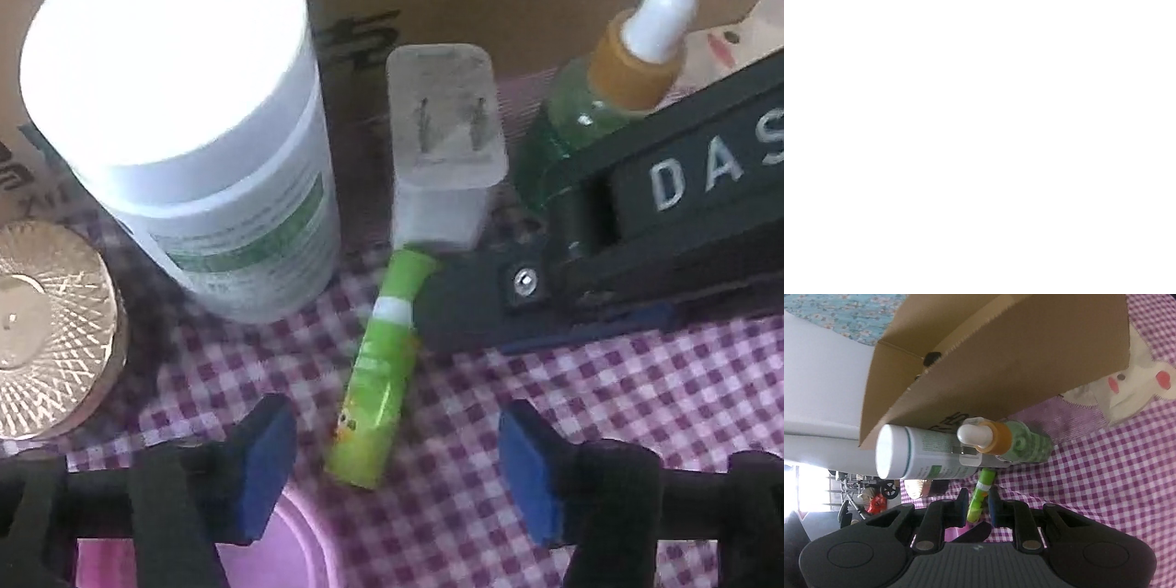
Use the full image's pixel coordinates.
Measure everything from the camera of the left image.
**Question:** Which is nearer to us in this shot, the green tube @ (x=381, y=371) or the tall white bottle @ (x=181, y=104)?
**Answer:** The tall white bottle is closest.

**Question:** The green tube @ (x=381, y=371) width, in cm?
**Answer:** I'd say 1.5cm.

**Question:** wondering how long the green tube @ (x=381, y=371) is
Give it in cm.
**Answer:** It comes to about 6.5cm.

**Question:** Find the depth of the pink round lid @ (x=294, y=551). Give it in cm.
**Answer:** Roughly 16.0cm.

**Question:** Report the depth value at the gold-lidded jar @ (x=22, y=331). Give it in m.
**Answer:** 0.151m from the camera.

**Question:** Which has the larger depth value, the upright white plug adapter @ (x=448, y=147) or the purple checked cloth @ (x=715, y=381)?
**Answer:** The more distant is the purple checked cloth.

